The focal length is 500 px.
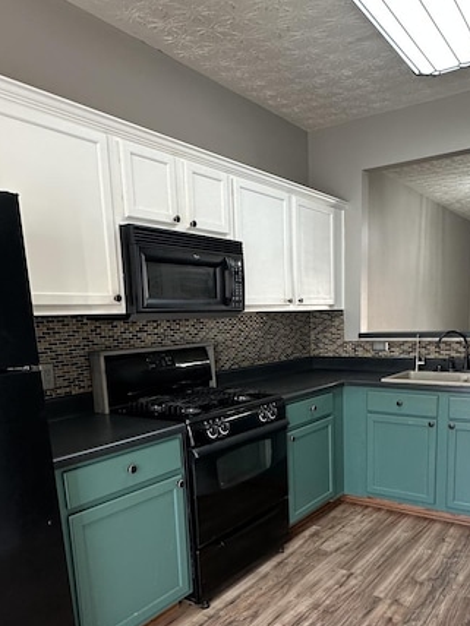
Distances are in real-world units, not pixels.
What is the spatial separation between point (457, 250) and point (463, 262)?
0.35 metres

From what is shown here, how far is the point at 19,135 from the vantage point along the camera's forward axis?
2.03 metres

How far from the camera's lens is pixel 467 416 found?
2.76 meters

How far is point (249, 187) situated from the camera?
3024mm

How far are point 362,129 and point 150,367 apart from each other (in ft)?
7.81

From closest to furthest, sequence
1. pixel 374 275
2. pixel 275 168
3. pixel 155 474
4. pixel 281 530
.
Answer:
1. pixel 155 474
2. pixel 281 530
3. pixel 275 168
4. pixel 374 275

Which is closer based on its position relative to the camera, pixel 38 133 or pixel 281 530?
pixel 38 133

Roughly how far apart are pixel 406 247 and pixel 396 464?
3.10 metres

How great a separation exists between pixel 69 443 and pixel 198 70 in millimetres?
2291

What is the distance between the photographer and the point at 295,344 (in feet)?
12.8

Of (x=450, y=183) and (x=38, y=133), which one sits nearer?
(x=38, y=133)

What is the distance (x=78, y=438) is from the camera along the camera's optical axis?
1.93m

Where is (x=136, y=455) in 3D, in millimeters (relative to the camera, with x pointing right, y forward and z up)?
(-382, 1931, -583)

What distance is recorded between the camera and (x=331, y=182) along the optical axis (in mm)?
3974

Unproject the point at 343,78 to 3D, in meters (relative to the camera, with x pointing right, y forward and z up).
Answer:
(0.66, 3.19, 1.31)

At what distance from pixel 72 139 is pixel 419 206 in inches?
182

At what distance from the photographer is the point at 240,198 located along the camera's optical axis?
9.70 ft

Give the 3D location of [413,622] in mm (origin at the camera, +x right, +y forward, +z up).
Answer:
(788, 1892, -1365)

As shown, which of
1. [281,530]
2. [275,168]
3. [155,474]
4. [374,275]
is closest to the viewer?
[155,474]

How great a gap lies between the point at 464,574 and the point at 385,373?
5.20 feet

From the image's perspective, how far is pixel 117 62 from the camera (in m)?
2.77

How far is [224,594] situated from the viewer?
2.23 m
